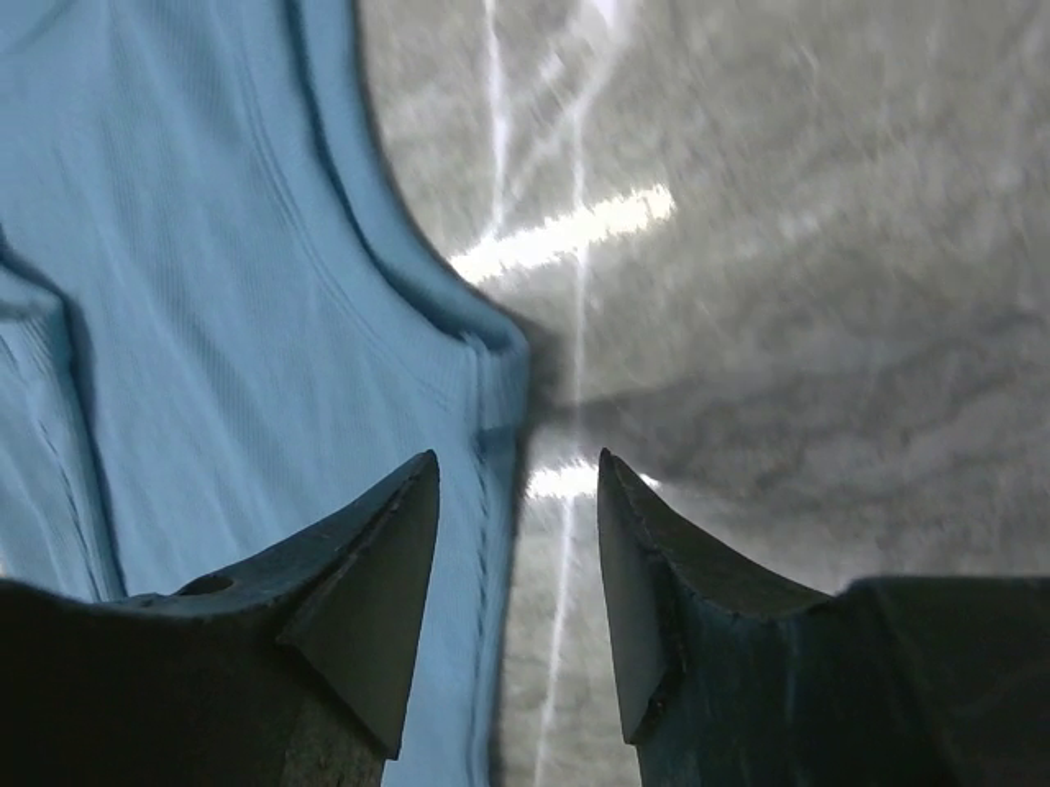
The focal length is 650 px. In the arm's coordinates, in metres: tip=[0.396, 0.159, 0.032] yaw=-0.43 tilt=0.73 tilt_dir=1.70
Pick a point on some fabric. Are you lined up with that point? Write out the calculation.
Fabric: pixel (235, 335)
Going straight down, the gripper lands at: (549, 444)
Error right in the picture: about -0.106 m
Error up in the picture: about 0.021 m
Picture right, in the arm's axes = (cos(yaw), sin(yaw)) = (cos(-0.43), sin(-0.43)) = (0.909, -0.417)
Picture up, in the arm's axes = (-sin(yaw), cos(yaw)) = (0.417, 0.909)
Move = error right * picture right + error up * picture up = -0.106 * (0.909, -0.417) + 0.021 * (0.417, 0.909) = (-0.088, 0.063) m
New position = tip + move = (0.396, 0.159) + (-0.088, 0.063) = (0.308, 0.222) m
Distance to move = sqrt((-0.088)^2 + 0.063^2) = 0.108 m
Lined up (within 0.02 m)? 0.108 >= 0.02, so no
